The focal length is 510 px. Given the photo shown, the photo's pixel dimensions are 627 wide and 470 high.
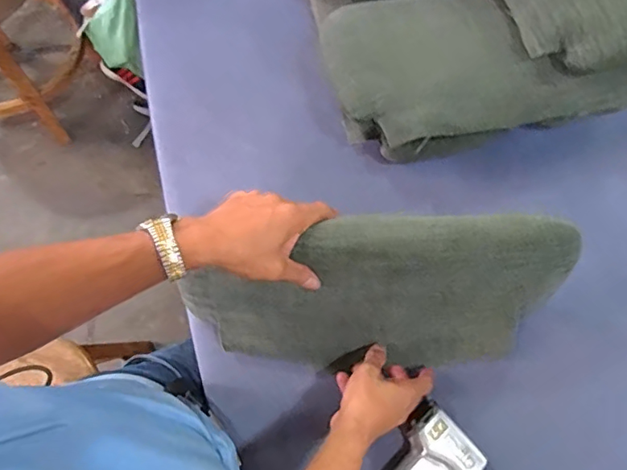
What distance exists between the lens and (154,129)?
784 millimetres

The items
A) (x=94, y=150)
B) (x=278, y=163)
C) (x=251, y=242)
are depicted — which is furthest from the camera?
(x=94, y=150)

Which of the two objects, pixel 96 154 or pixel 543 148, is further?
pixel 96 154

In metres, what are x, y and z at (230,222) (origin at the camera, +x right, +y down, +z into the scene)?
(-0.074, -0.011, 0.456)

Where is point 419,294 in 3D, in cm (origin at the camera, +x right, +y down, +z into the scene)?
(11.5, 6.4, 55.4)

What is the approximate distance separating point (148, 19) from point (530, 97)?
60.0 cm

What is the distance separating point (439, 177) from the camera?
0.754 meters

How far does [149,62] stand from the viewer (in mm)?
816

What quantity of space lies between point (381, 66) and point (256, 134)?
232 millimetres

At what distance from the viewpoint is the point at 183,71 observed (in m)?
0.814

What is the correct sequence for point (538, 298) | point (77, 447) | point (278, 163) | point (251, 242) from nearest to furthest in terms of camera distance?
point (77, 447), point (251, 242), point (538, 298), point (278, 163)

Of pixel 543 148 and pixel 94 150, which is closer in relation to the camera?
pixel 543 148

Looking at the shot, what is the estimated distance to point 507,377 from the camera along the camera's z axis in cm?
66.4

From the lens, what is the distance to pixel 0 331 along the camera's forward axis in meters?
0.378

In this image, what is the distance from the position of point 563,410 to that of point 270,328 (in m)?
0.387

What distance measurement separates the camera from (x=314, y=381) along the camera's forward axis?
640mm

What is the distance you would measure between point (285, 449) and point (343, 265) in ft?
0.811

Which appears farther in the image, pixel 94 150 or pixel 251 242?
pixel 94 150

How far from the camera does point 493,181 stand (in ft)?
2.472

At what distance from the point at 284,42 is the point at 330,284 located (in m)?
0.469

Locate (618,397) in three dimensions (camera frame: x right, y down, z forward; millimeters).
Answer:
(384, 204, 646)

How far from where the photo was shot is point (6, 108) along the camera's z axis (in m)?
1.408

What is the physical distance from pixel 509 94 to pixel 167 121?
0.493m
